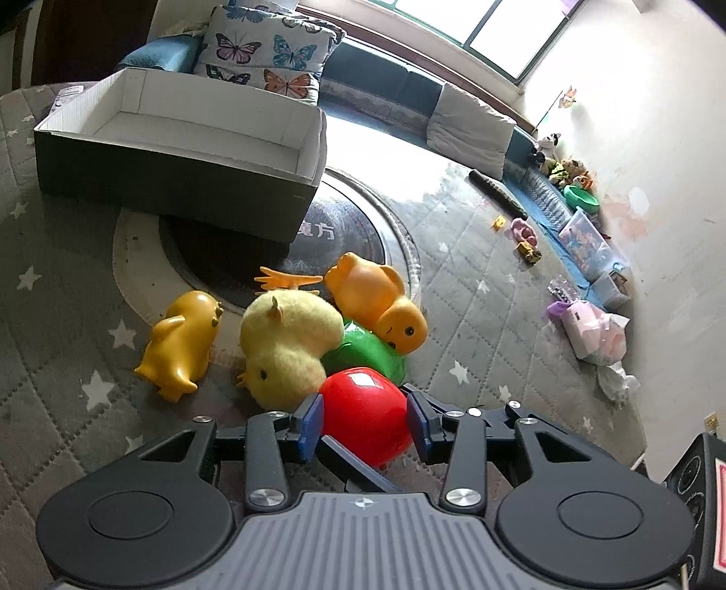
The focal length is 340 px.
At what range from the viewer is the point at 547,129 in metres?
2.125

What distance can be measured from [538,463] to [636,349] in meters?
2.208

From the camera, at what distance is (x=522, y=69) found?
7.365ft

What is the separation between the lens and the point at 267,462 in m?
0.075

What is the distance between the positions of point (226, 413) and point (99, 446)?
88mm

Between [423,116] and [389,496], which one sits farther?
[423,116]

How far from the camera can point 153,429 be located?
16.4cm

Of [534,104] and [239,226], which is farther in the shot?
[534,104]

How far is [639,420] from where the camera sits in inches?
17.93

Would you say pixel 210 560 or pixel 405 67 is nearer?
pixel 210 560

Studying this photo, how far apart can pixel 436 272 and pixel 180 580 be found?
0.380m

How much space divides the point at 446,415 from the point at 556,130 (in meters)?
2.882

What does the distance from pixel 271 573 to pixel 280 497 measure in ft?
0.072

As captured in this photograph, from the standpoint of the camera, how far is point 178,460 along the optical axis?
0.076m

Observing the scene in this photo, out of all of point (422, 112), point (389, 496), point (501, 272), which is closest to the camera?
point (389, 496)

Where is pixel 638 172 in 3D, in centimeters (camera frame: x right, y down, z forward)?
(179.4, -96.0, 150.9)

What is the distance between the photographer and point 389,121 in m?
1.749

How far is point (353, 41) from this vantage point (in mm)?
1440

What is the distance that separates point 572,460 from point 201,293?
0.205 meters

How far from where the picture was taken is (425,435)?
0.343 feet

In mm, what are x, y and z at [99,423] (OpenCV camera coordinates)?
(-159, 62, 147)

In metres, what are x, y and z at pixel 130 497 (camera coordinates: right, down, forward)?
(-0.050, 0.038, 0.051)

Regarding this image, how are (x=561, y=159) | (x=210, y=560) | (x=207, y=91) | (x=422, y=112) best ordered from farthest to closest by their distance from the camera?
(x=561, y=159)
(x=422, y=112)
(x=207, y=91)
(x=210, y=560)
